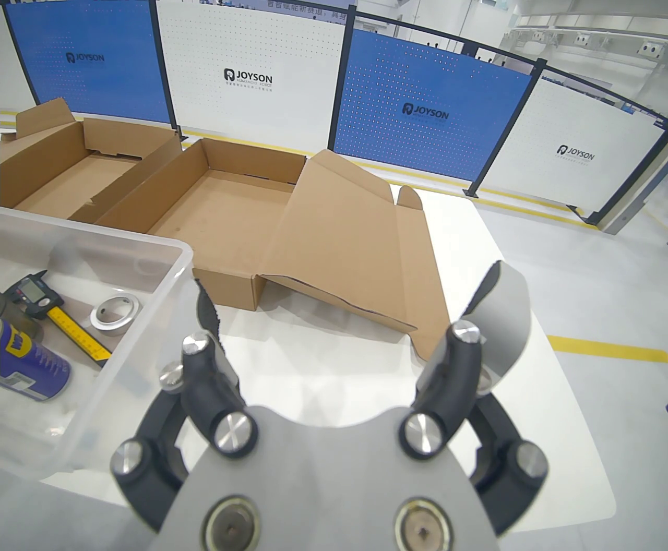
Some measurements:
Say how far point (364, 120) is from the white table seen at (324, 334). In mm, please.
2317 mm
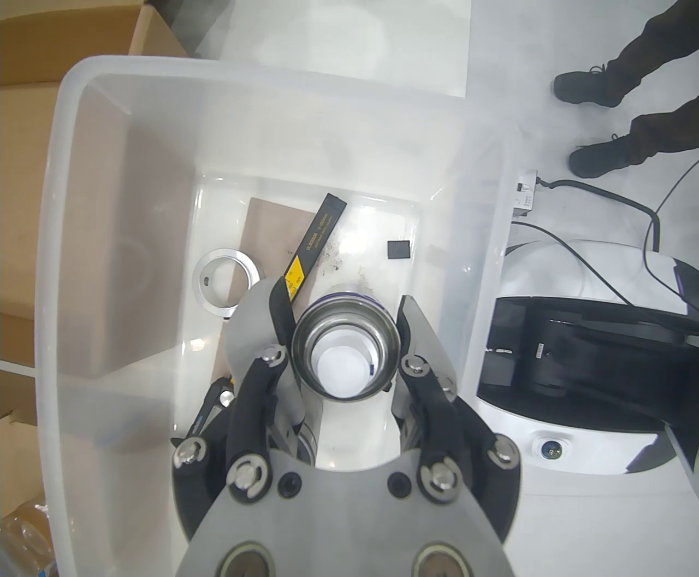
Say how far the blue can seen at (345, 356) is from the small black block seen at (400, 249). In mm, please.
121 mm
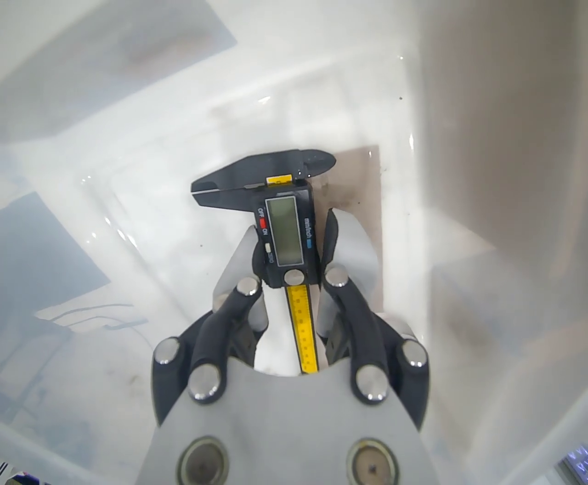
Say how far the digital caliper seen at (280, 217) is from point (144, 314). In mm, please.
122 mm
